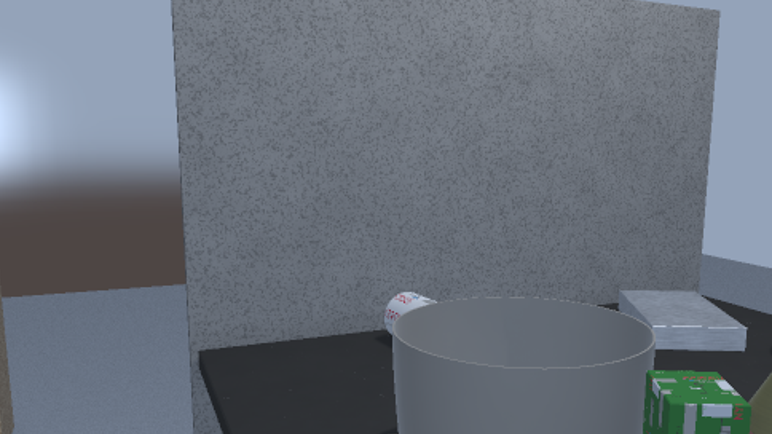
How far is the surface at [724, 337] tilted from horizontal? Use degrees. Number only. 90
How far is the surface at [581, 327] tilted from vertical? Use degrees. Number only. 2
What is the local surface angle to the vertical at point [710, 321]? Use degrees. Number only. 88
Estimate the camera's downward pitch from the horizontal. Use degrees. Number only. 7
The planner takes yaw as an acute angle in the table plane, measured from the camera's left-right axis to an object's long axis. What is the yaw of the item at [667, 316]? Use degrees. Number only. 83
